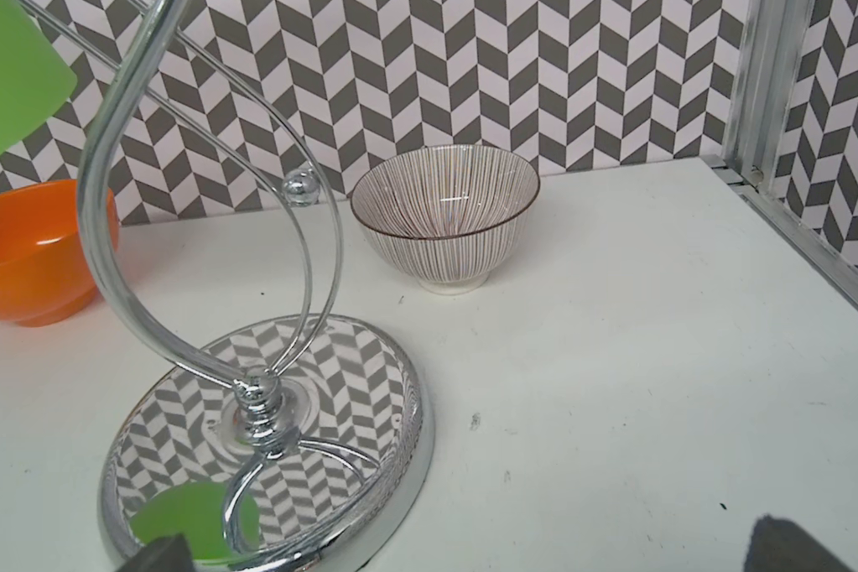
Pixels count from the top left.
Query: In order to align with the striped bowl seen at (444, 215), should the arm translate left or right?
(a) left
(b) right
Result: (b) right
Query: how much further does the gripper need to advance to be level with the striped bowl seen at (444, 215)
(a) 53.9 cm
(b) 31.2 cm
Result: (b) 31.2 cm
